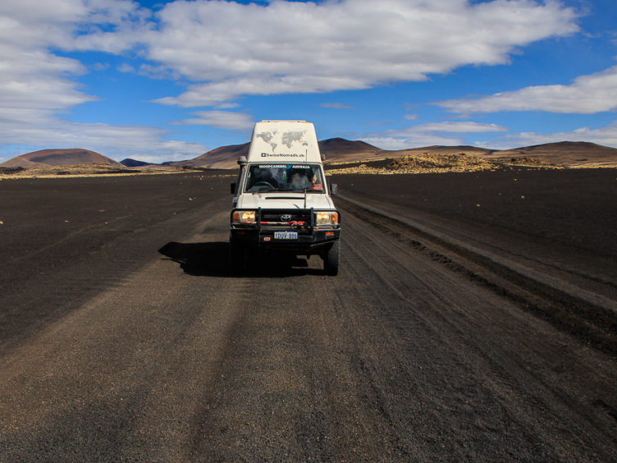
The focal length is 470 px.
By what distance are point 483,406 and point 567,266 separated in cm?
667

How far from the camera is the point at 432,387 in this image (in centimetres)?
404

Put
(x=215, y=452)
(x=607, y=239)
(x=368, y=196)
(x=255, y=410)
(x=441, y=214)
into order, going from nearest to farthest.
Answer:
(x=215, y=452) → (x=255, y=410) → (x=607, y=239) → (x=441, y=214) → (x=368, y=196)

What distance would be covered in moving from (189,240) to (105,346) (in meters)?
7.95

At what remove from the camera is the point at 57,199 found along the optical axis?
94.4 feet

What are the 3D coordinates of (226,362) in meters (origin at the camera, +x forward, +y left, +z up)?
(4.46, 0.77, -1.23)

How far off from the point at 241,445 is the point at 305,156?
7.66 m

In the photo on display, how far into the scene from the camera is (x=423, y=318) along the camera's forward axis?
5.98 metres

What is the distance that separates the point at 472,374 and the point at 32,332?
15.4 ft

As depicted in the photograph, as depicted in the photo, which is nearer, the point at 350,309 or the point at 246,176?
the point at 350,309

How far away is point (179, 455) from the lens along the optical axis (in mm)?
2956

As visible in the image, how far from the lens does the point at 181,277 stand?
27.0 ft

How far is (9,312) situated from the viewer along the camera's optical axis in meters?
6.03

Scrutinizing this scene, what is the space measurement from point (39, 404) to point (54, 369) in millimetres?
685

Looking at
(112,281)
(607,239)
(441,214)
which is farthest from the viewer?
(441,214)

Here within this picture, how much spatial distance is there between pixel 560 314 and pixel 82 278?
24.2 ft

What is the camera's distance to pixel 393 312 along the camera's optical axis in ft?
20.3

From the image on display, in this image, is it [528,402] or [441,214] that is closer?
[528,402]

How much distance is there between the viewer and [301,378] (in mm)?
4142

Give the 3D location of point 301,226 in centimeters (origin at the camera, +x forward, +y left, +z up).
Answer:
(814, 13, 8)

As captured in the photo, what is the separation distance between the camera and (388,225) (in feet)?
53.7

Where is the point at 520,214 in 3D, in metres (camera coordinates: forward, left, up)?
(18.16, -7.96, 0.64)

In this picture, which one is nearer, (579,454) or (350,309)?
(579,454)
